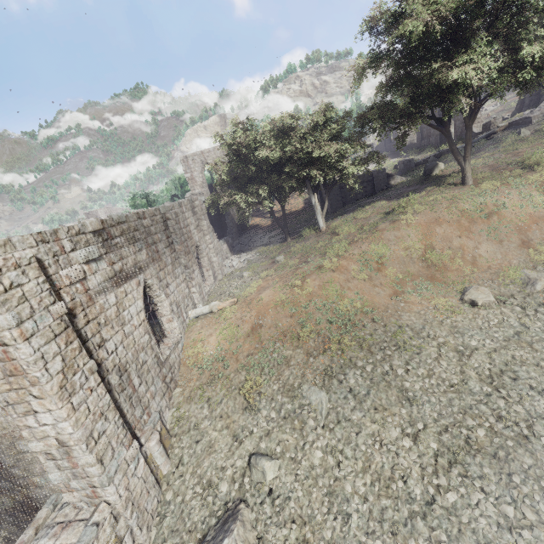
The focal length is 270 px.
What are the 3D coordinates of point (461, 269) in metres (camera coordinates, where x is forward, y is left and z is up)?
(13.81, -9.65, 0.15)

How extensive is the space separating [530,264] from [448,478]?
11162mm

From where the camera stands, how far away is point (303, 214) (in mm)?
33125

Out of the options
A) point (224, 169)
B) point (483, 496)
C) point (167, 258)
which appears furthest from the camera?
point (224, 169)

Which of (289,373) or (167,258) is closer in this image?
(289,373)

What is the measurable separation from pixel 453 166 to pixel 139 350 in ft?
85.1

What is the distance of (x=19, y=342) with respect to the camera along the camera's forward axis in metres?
5.83

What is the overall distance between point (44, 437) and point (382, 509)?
8.63 m

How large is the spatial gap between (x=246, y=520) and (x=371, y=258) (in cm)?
1177

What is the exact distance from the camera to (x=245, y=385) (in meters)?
10.6

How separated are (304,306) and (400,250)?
6.57 m

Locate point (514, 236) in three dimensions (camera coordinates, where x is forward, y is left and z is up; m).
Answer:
(14.08, -12.56, 1.83)

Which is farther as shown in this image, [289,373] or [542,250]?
[542,250]

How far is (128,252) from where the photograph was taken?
1071cm

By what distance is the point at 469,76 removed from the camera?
1384cm

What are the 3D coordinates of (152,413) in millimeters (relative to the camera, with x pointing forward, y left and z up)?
(9766, 4288, -5081)

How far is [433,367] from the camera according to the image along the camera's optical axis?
9781 mm

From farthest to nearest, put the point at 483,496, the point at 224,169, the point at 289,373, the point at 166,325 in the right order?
the point at 224,169 > the point at 166,325 > the point at 289,373 > the point at 483,496

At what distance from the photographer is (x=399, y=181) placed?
27.4m

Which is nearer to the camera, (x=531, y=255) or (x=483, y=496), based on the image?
(x=483, y=496)

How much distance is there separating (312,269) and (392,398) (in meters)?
7.31

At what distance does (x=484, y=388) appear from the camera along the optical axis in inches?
348

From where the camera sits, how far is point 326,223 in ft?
72.3
